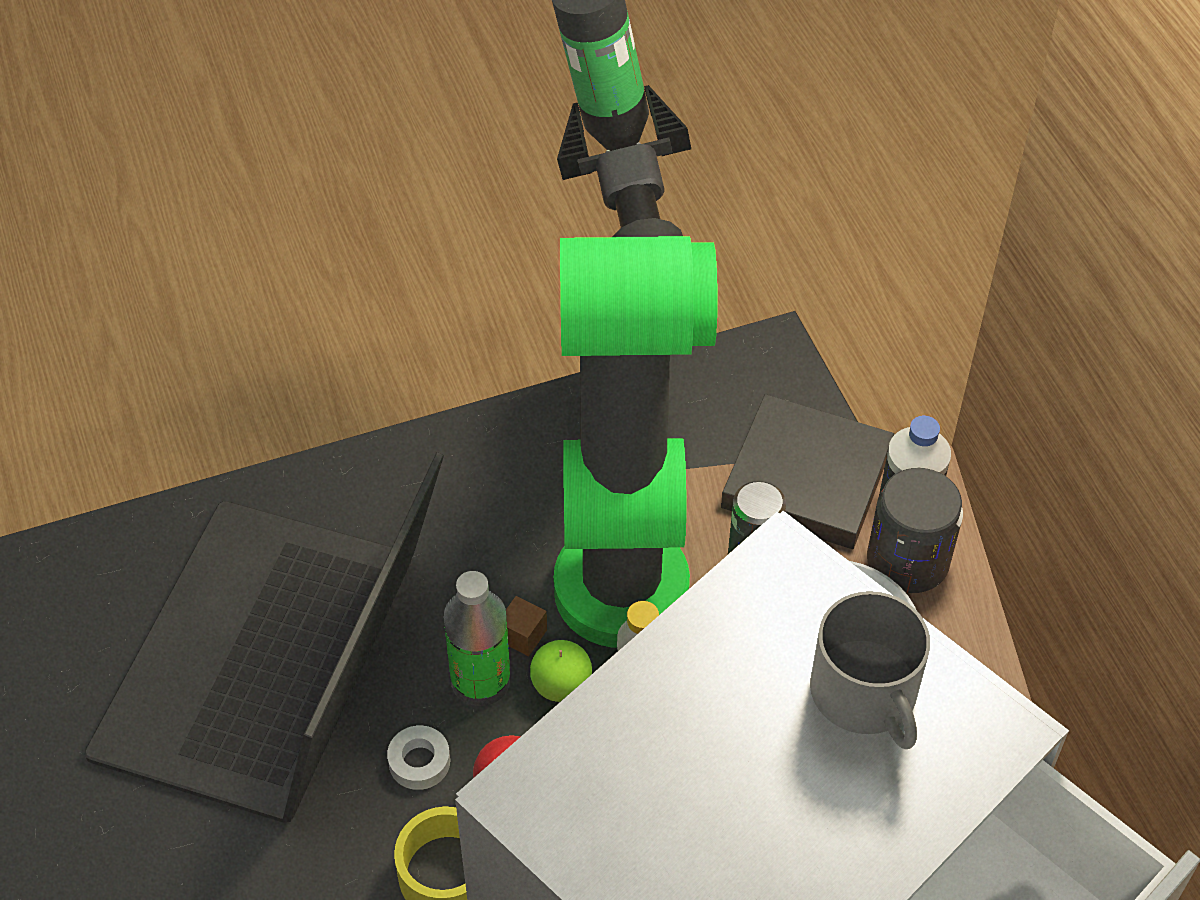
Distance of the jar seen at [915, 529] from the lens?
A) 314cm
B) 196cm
B
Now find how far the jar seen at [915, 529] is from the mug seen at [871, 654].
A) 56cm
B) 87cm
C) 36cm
C
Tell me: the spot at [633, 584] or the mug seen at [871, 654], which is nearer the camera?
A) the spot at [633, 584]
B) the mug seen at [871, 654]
B
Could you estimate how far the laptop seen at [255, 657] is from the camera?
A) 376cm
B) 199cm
B
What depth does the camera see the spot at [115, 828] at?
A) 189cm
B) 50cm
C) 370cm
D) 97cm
A
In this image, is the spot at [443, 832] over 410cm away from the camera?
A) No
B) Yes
A
